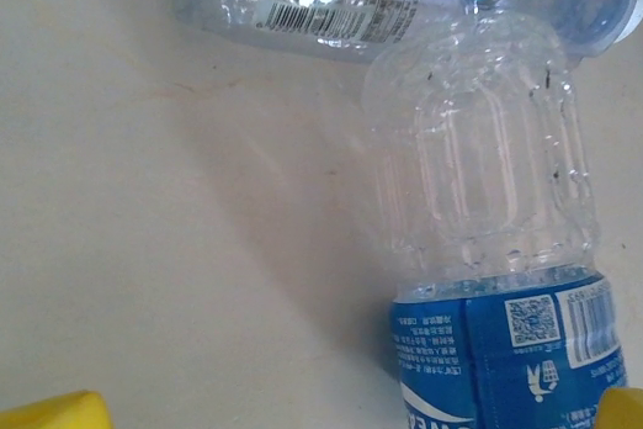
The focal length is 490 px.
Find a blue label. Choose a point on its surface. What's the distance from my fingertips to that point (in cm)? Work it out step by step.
Where the fingertips would meet: at (351, 415), depth ≈ 9.4 cm
Blue label: at (501, 347), depth ≈ 11.8 cm
Ahead = object depth − fingertip depth = 11.8 − 9.4 = 2.4 cm
Right of the fingertips ≈ 3.7 cm
Down from the fingertips ≈ -0.7 cm
Straight-line distance = √(ahead² + right² + down²) = √(2.4² + 3.7² + (-0.7)²) = 4.5 cm
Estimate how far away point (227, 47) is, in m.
0.149
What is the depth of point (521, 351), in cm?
11.7
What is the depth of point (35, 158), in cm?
12.1
